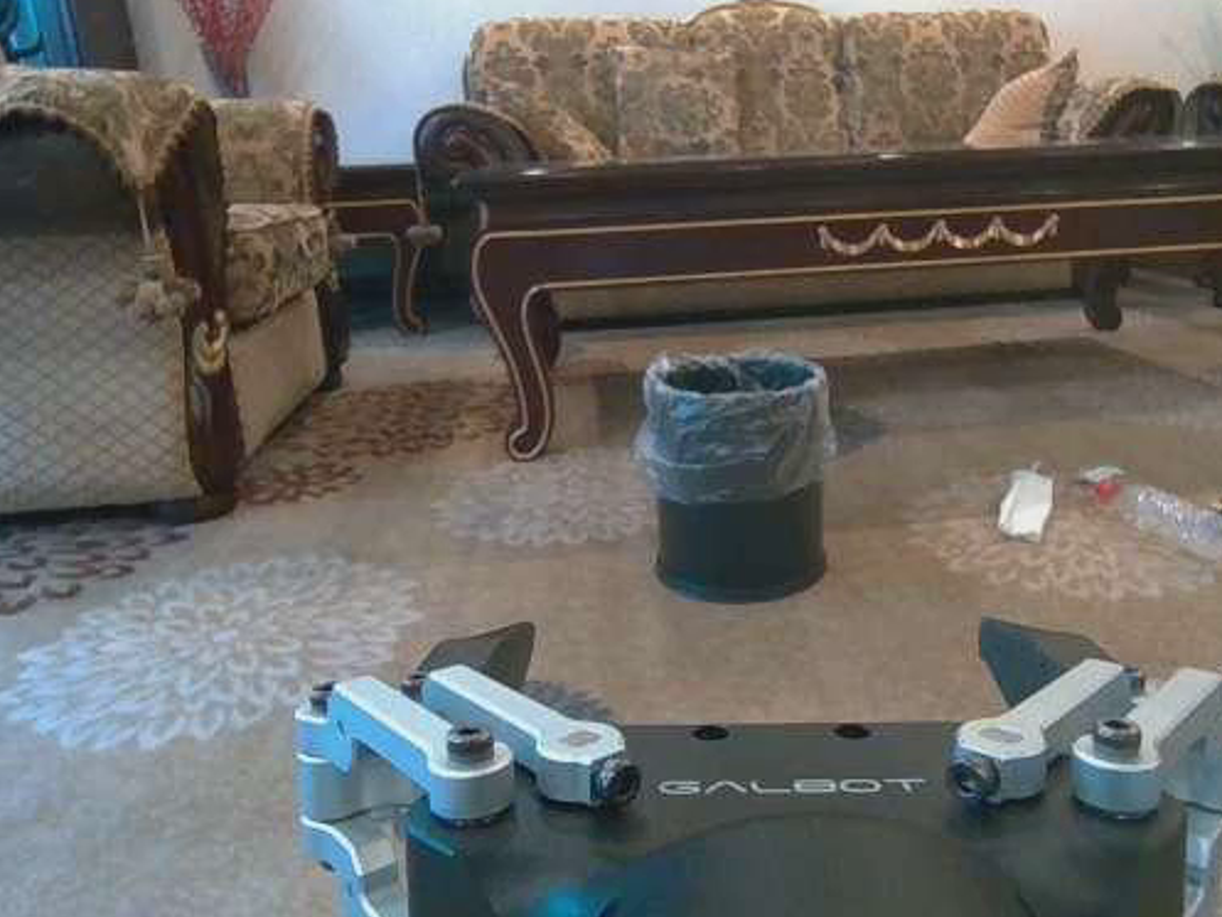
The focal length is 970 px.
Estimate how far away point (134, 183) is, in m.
1.258
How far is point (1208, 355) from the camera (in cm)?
232.8
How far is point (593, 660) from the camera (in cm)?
108.5
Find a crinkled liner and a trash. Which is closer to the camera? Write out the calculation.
Crinkled liner: at (736, 428), depth ≈ 113.9 cm
Trash: at (1031, 497), depth ≈ 143.0 cm
Depths: 113.9 < 143.0
Closer to the camera: crinkled liner
